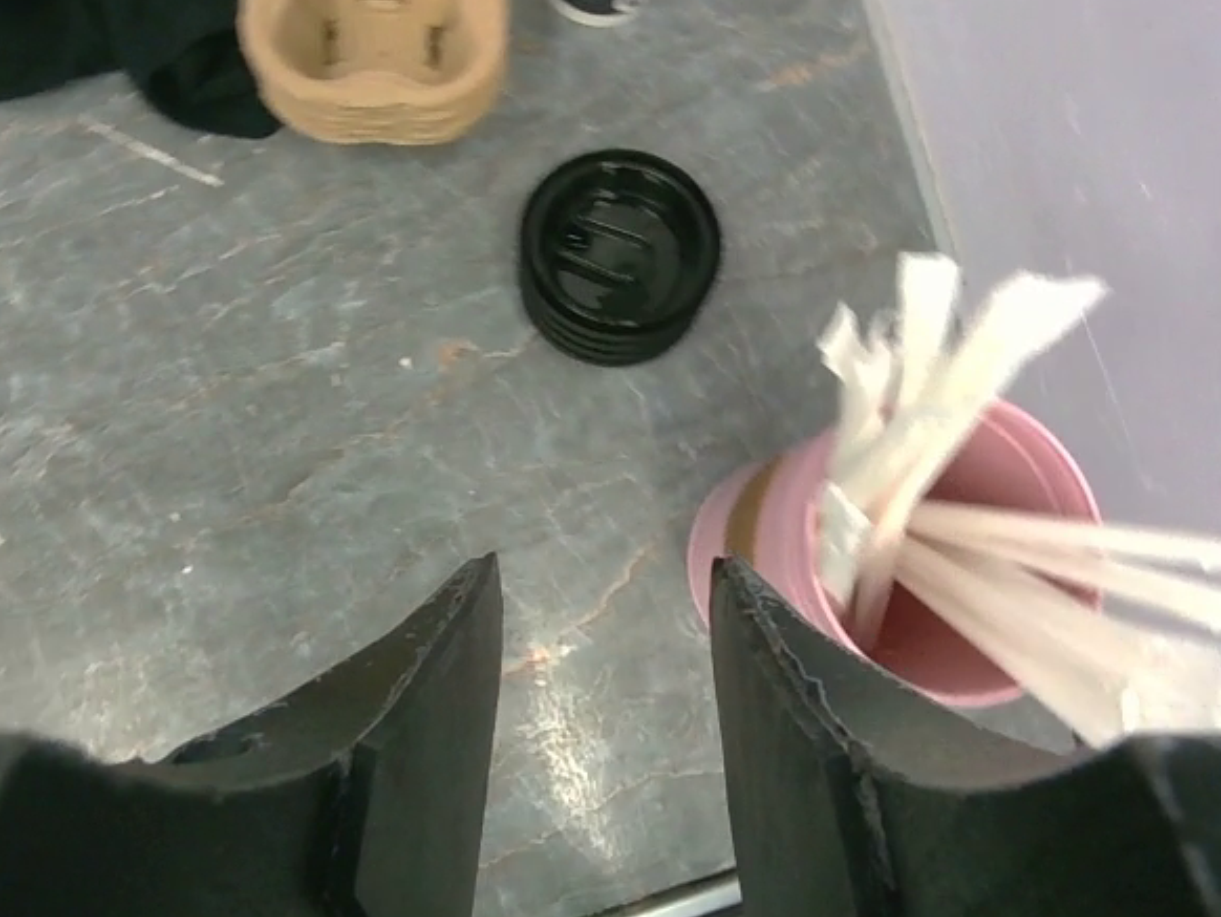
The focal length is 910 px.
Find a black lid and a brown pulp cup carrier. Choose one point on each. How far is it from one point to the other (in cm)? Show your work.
Black lid: at (622, 248), depth ≈ 41.0 cm
Brown pulp cup carrier: at (374, 40), depth ≈ 40.7 cm
Offset across the image ≈ 14.6 cm
Depth offset = 41.0 - 40.7 = 0.3 cm
Total distance = √(offset across the image² + depth offset²) = √(14.6² + 0.3²) = 14.6 cm
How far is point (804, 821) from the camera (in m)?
0.072
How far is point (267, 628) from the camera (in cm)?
40.1
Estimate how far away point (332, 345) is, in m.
0.424
